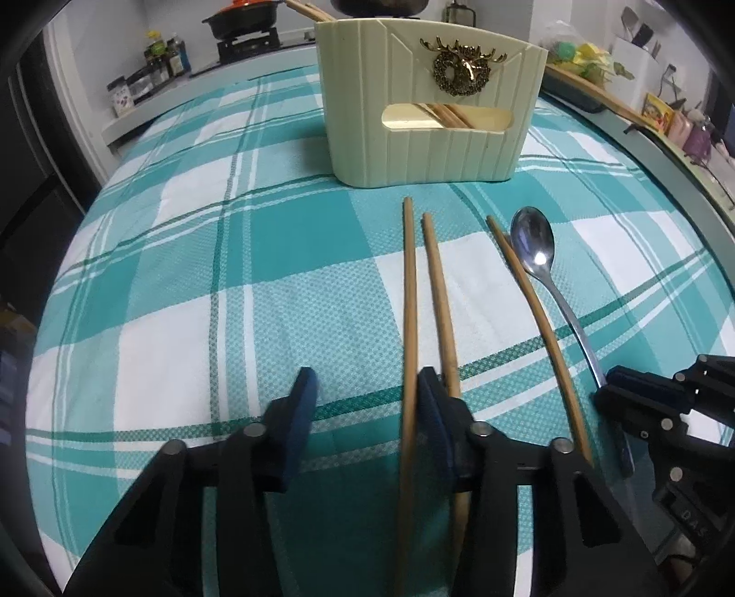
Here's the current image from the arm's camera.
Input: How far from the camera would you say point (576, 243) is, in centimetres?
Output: 16.7 centimeters
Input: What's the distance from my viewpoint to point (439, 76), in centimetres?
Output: 12.2 centimeters
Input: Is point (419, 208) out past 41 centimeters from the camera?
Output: no
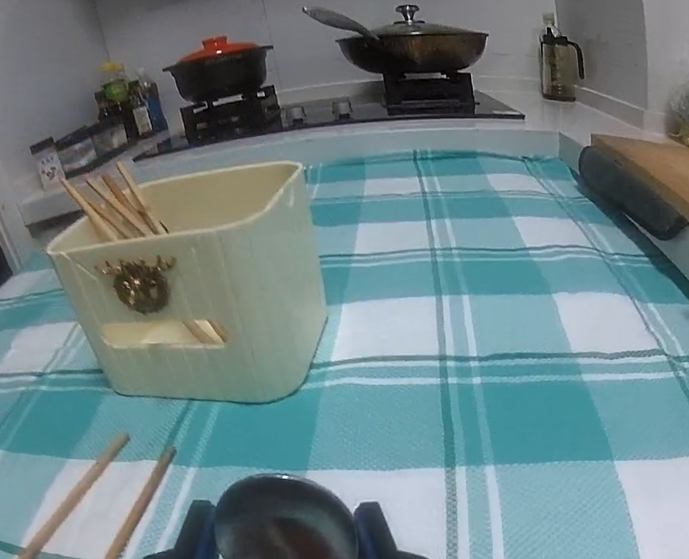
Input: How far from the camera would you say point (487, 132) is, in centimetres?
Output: 72.3 centimeters
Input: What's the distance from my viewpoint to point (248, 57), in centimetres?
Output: 94.4 centimeters
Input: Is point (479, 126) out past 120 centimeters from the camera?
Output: no
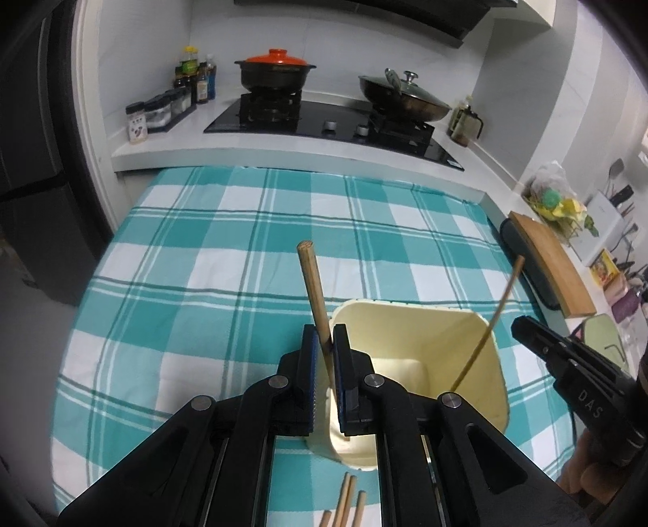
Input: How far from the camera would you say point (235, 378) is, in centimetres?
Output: 24.8 centimeters
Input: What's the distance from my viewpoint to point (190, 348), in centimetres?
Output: 25.8 centimeters
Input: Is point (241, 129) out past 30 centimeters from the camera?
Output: yes
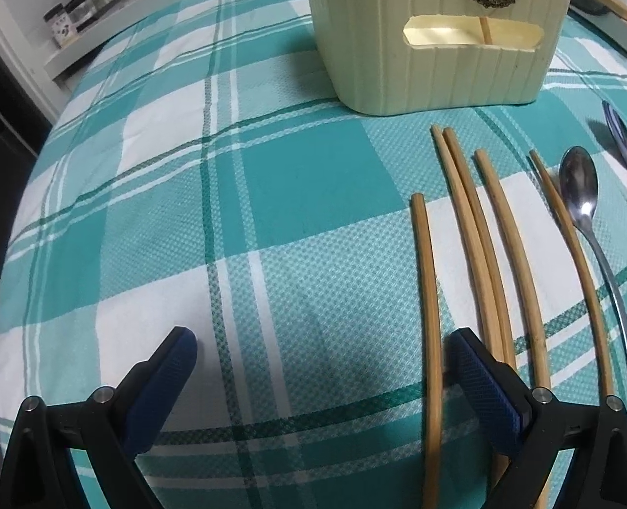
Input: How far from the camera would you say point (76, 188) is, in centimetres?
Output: 19.0 centimeters
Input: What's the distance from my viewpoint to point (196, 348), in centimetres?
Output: 11.8 centimeters
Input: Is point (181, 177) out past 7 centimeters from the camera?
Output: yes
